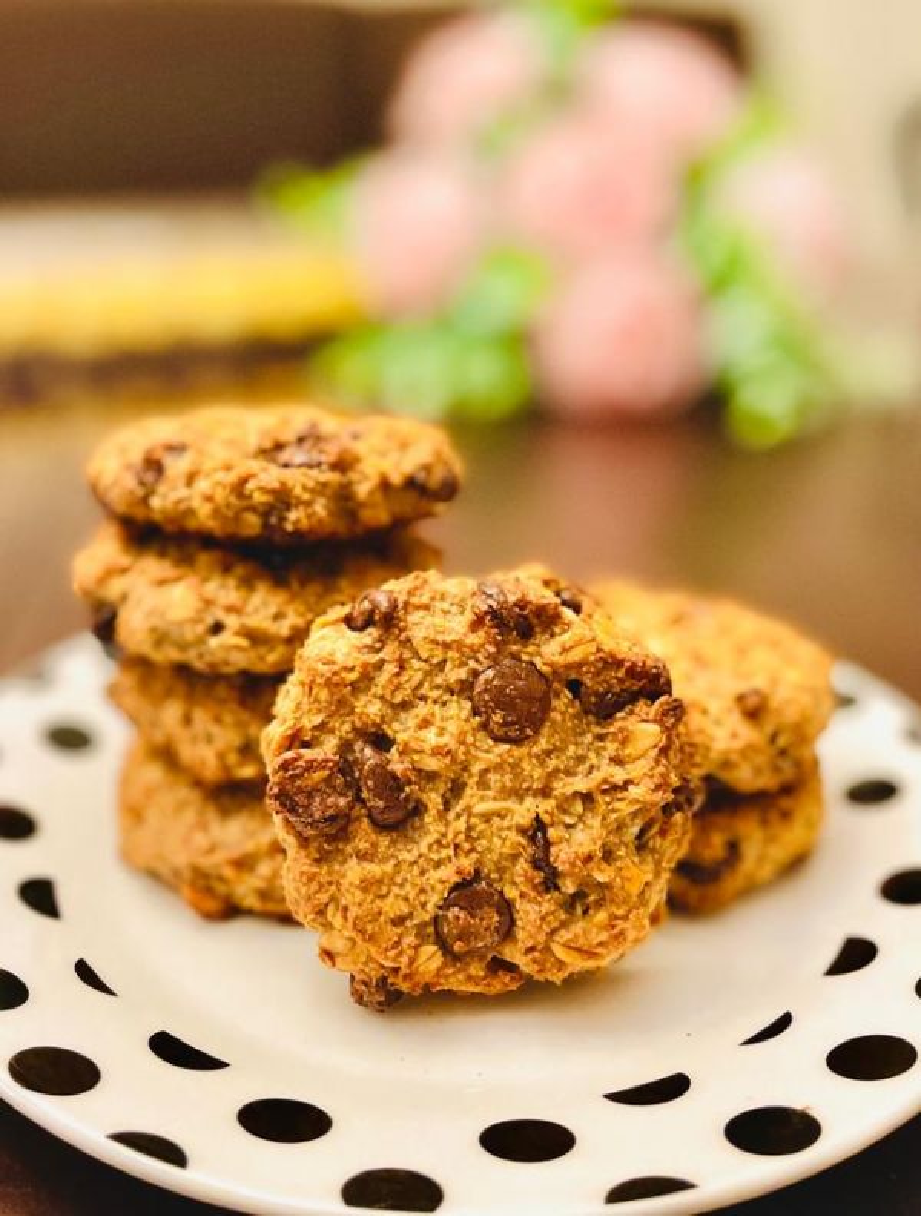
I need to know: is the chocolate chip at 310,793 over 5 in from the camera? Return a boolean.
true
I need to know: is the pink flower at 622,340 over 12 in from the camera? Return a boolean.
true
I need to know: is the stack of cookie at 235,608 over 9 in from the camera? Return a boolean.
true
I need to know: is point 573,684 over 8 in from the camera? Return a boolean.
true
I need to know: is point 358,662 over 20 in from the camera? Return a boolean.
false
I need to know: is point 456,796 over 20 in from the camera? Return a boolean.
false
